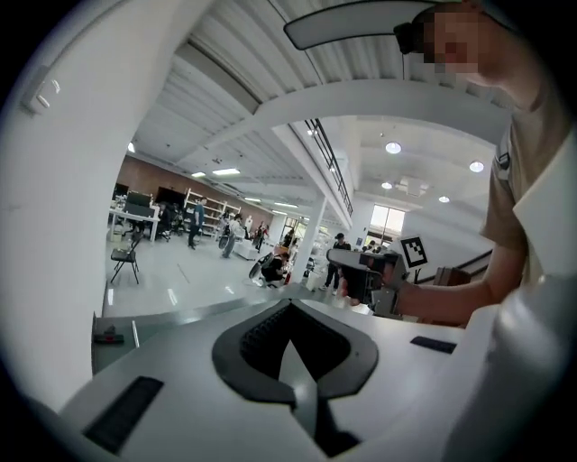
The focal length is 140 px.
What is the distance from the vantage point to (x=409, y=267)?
0.194m

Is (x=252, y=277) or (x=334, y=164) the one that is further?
(x=334, y=164)

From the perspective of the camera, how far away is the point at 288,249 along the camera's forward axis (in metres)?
3.919

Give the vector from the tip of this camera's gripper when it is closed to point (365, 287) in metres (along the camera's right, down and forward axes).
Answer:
(0.142, 0.055, 0.124)

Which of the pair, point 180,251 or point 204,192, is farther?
point 204,192

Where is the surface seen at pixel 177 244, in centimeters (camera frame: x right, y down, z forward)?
(-358.9, 43.0, 367.6)

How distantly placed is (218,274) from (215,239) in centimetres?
367.4

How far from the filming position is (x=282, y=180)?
371.3cm

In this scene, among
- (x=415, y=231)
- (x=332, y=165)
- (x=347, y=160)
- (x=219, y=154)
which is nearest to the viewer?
(x=415, y=231)

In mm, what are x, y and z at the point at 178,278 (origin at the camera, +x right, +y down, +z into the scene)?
(-2122, 907, 2151)

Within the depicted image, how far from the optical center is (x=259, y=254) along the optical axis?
217.37 inches

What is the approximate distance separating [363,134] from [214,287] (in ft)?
22.365

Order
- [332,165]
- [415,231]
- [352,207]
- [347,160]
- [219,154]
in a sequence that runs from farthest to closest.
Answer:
[352,207] > [347,160] > [332,165] > [219,154] > [415,231]

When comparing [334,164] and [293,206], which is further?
[293,206]

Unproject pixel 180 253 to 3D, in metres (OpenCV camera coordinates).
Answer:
(-3.051, 0.609, 3.257)

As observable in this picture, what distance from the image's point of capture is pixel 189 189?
4.714 m

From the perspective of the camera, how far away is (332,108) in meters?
0.948

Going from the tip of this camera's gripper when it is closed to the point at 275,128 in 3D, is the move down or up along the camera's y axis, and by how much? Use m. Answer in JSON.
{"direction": "up", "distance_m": 1.382}

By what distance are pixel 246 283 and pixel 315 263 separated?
2354 mm

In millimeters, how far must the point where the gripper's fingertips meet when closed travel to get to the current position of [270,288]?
3005

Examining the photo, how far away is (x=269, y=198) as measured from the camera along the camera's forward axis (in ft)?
17.139

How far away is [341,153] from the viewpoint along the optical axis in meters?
4.878

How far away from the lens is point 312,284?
3.172 metres

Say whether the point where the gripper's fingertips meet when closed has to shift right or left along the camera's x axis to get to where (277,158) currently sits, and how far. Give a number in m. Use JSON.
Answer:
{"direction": "left", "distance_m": 0.251}

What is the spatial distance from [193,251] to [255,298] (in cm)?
303.2

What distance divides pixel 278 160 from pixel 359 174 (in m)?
5.742

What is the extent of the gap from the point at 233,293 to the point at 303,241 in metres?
2.061
